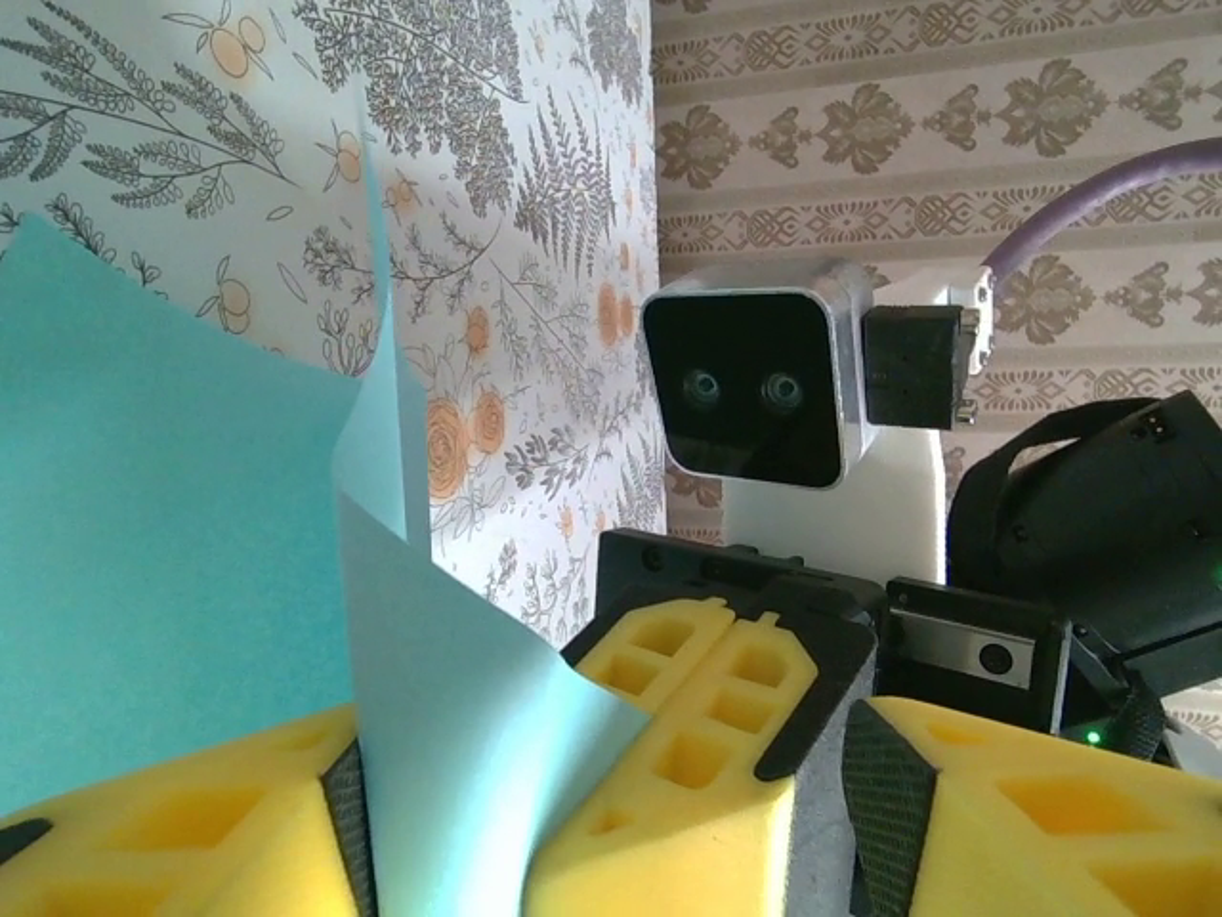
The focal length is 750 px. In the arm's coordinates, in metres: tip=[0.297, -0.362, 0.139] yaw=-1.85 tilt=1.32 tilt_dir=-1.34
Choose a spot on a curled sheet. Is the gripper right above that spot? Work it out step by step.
Curled sheet: at (180, 587)
Going straight down, the gripper lands at: (567, 726)
Gap right in the picture ≈ 0.034 m (measured parallel to the ground, though from here the point appears left of the landing spot)
Gap up in the picture ≈ 0.011 m
Picture right, in the arm's axes = (cos(yaw), sin(yaw)) = (cos(-1.85), sin(-1.85)) = (-0.276, -0.961)
Picture up, in the arm's axes = (-sin(yaw), cos(yaw)) = (0.961, -0.276)
Move = gap right × picture right + gap up × picture up = 0.034 × (-0.276, -0.961) + 0.011 × (0.961, -0.276) = (0.001, -0.036) m
Goal = tip + move = (0.297, -0.362) + (0.001, -0.036) = (0.298, -0.398) m
Distance to move = √(0.001² + (-0.036)²) = 0.036 m
Lined up (within 0.02 m)? 0.036 ≥ 0.02, so no
